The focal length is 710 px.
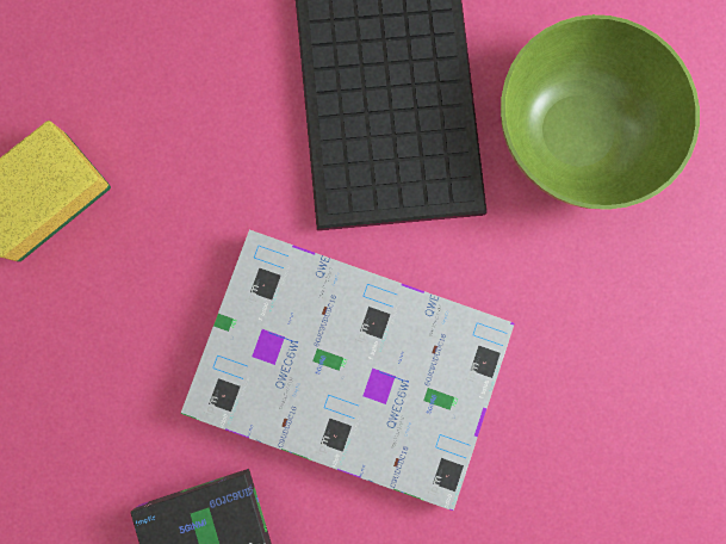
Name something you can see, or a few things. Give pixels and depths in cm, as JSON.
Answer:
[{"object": "book", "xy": [349, 370], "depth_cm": 51.6}, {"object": "sponge", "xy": [35, 192], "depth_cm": 51.1}, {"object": "bowl", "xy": [600, 112], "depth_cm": 56.1}]

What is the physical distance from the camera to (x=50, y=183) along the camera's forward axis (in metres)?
0.512

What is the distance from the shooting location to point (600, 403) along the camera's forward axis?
0.541 meters

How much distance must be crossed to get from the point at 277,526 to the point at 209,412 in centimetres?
10.0

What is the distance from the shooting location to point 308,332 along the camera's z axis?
51.8cm

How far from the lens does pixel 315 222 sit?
54.8cm

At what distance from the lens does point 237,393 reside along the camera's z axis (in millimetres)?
512

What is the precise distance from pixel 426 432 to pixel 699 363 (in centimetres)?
21.9

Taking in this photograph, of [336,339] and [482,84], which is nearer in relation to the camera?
[336,339]

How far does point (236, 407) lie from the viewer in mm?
511

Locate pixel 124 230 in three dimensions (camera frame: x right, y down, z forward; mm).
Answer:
(-182, -31, 543)

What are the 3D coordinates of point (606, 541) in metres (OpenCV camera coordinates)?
(0.180, 0.200, 0.530)

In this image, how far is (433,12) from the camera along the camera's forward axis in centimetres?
55.5

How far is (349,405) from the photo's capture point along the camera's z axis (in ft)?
1.685

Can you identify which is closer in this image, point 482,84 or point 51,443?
point 51,443

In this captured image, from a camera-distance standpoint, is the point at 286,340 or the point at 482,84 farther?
the point at 482,84

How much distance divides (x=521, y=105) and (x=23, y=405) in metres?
0.438

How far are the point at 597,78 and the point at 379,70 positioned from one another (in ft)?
0.563
